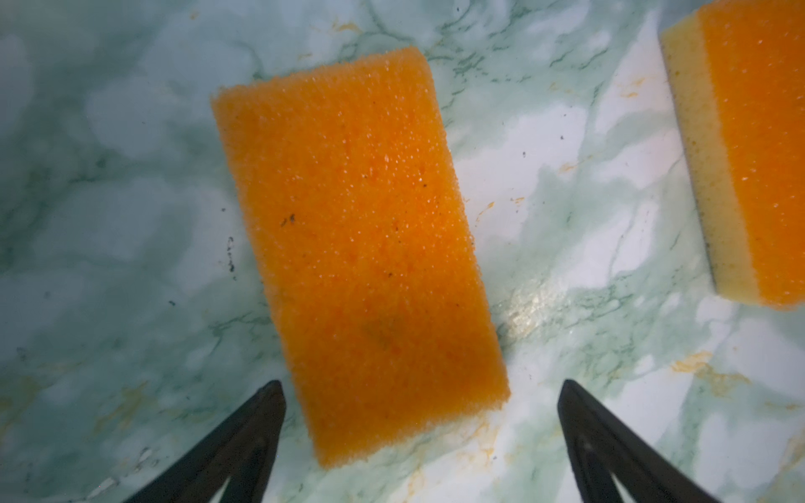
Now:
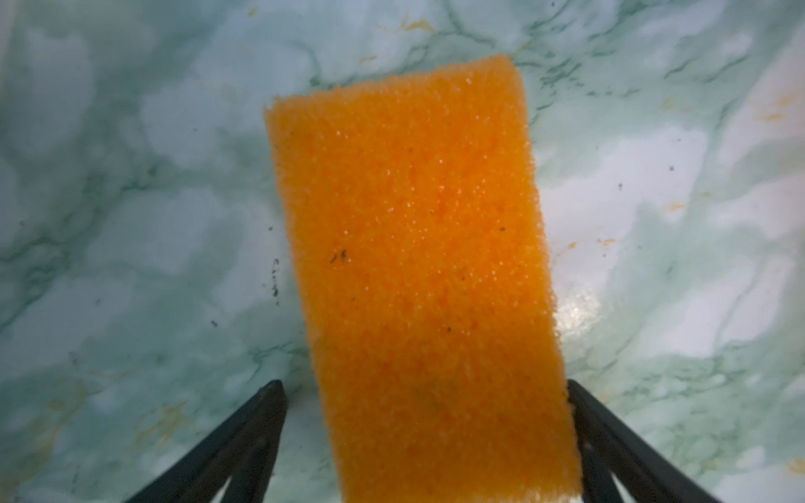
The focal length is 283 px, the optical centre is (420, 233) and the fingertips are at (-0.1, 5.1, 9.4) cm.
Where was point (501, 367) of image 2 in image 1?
[435, 299]
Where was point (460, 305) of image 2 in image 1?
[397, 252]
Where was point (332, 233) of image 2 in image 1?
[281, 201]
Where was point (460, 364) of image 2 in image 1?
[401, 301]
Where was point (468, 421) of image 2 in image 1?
[412, 349]
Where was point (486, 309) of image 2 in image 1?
[419, 253]
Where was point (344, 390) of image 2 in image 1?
[302, 335]
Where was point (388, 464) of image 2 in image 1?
[347, 397]
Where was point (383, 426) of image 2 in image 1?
[340, 363]
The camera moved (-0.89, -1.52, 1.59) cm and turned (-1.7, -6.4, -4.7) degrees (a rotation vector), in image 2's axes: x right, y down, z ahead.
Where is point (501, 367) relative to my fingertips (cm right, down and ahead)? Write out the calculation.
Same point in image 1: (435, 299)
Lens distortion: small
With the camera's turn undone = (435, 299) rotated by (1.7, 6.4, 4.7) degrees = (462, 293)
Shift in y = 293 − 367 = -74 px
Pixels from centre = 293 − 233 = 60 px
Depth = (focal length × move down − pixels from centre × move ahead) ÷ shift = (283 × (-1.52) − 60 × 1.59) ÷ (-74) = (-430.16 − 95.4) ÷ (-74) = -525.56 ÷ (-74) = 7.1 cm
Right of the camera ≈ 2.0 cm
Down from the camera ≈ 3.2 cm
Offset = (right, down, depth) − fingertips = (2.0, 3.2, 7.1) − (-0.1, 5.1, 9.4) = (2.1, -1.9, -2.3) cm
Between the fingers? no
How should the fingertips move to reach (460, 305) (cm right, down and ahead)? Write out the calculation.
Same point in image 1: (397, 252)
Lens distortion: small
With the camera's turn undone = (397, 252) rotated by (1.7, 6.4, 4.7) degrees = (428, 243)
Shift in y = 243 − 305 = -62 px
Pixels from centre = 243 − 233 = 10 px
Depth = (focal length × move down − pixels from centre × move ahead) ÷ shift = (283 × (-1.52) − 10 × 1.59) ÷ (-62) = (-430.16 − 15.9) ÷ (-62) = -446.06 ÷ (-62) = 7.2 cm
Right of the camera = (x − centre x) × depth ÷ focal length = (460 − 420) × 7.2 ÷ 283 = 1.0 cm
Down from the camera = (y − centre y) × depth ÷ focal length = (305 − 233) × 7.2 ÷ 283 = 1.8 cm
Offset = (right, down, depth) − fingertips = (1.0, 1.8, 7.2) − (-0.1, 5.1, 9.4) = (1.1, -3.3, -2.2) cm
Between the fingers? no
